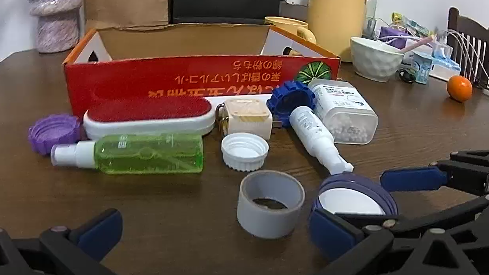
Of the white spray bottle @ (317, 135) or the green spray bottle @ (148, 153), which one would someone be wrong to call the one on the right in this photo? the green spray bottle
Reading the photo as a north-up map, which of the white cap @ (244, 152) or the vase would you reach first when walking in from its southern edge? the white cap
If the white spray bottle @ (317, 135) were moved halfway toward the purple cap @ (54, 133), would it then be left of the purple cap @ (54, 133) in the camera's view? no
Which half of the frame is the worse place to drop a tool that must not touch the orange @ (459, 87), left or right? right
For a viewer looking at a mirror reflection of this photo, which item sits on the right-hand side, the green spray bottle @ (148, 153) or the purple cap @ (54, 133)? the purple cap
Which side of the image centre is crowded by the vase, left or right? left
